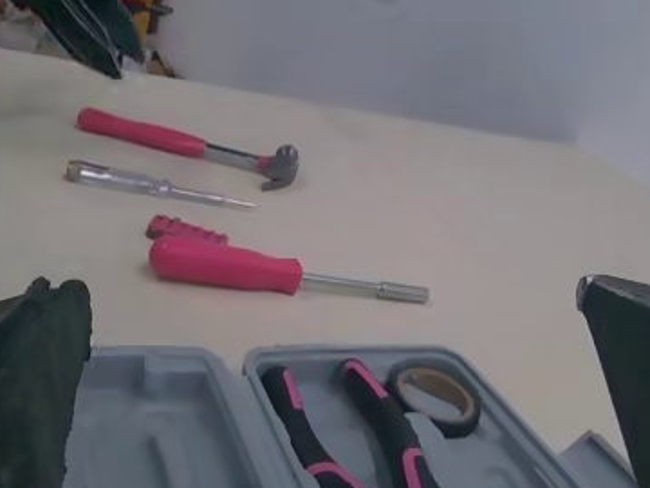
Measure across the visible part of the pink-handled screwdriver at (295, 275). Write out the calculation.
True size: about 16.9 cm
Edge pixels: (151, 255), (428, 294)
Apparent size = sqrt((428 - 151)^2 + (294 - 255)^2) = 280 px
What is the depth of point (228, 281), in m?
0.390
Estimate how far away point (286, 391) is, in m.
0.287
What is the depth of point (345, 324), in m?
0.387
